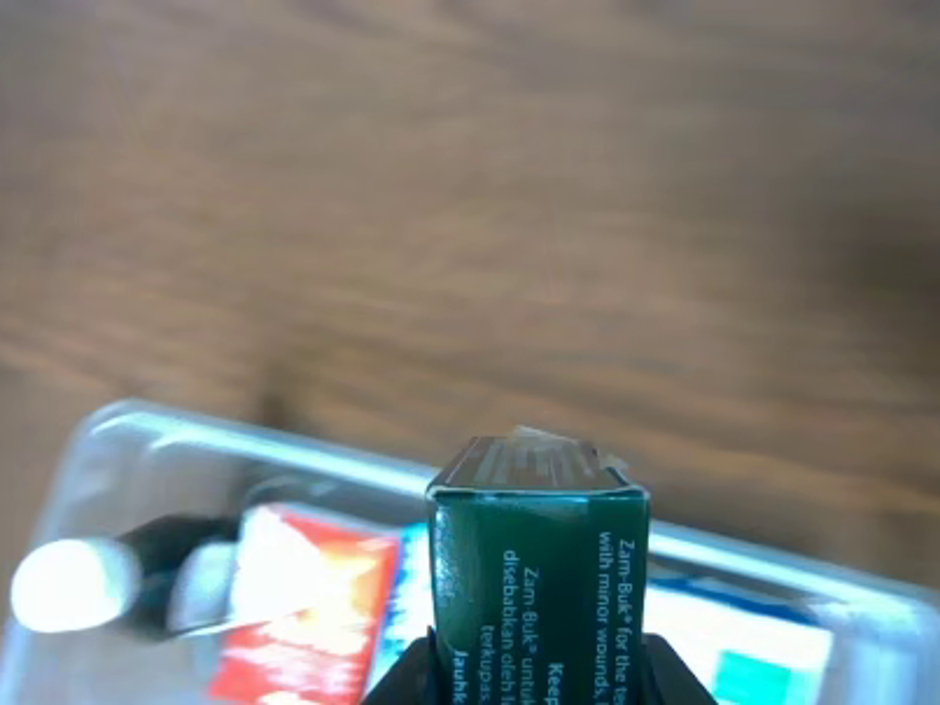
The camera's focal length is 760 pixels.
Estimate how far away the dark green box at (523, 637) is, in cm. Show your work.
True size ≈ 2.0 cm
Edge pixels: (437, 637), (637, 637)
Apparent size = 637 - 437 = 200 px
Depth = focal length * true size / apparent size = 760 * 2.0 / 200 = 7.6 cm
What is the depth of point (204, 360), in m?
0.392
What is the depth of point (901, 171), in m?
0.357
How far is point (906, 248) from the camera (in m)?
0.350
